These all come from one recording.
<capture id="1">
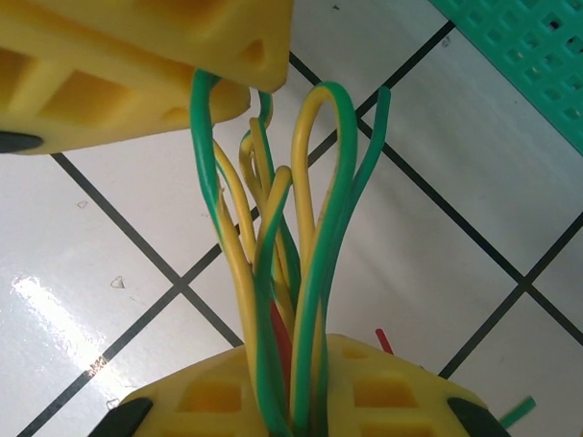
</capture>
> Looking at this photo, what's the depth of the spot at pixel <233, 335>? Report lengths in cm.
14.9 centimetres
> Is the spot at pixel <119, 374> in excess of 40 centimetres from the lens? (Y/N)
N
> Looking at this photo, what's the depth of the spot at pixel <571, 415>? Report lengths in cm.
15.1 centimetres
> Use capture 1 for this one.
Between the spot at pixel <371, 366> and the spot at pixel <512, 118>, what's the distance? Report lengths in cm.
14.3 centimetres
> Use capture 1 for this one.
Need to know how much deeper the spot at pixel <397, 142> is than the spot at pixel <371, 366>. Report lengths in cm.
8.8 centimetres
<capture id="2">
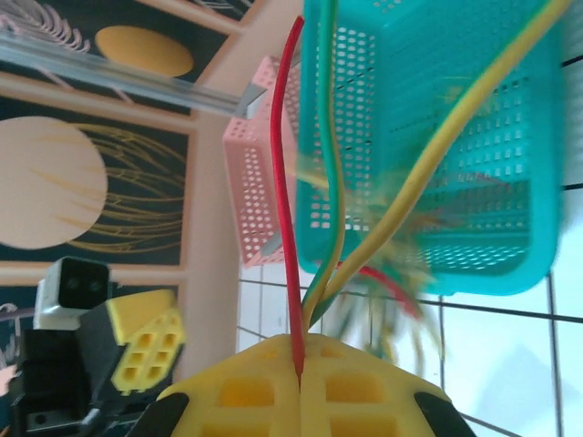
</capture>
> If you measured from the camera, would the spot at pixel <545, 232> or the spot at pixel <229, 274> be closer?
the spot at pixel <545, 232>
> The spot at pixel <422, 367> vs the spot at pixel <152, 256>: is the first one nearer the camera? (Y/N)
Y
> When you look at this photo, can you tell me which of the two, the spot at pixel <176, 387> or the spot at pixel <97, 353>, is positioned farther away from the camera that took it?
the spot at pixel <97, 353>
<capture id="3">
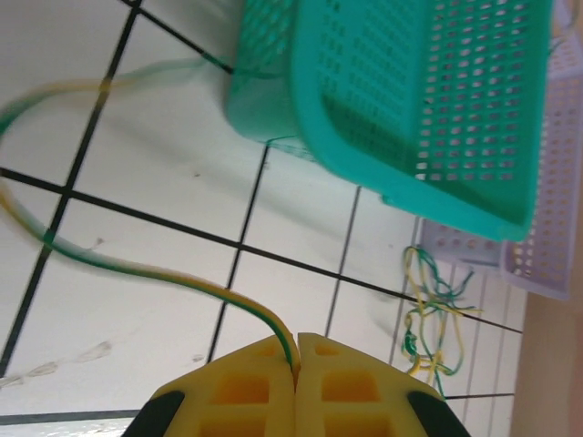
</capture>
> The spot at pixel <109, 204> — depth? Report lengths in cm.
17.7 centimetres
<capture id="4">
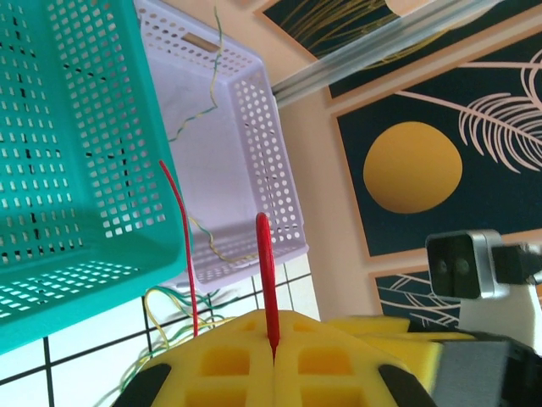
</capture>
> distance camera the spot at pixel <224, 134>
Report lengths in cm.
56.2 centimetres
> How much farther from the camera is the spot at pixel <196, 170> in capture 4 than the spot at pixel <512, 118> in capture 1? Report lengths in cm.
32.1 centimetres
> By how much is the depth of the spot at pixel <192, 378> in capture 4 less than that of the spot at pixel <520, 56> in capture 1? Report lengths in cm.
8.7 centimetres
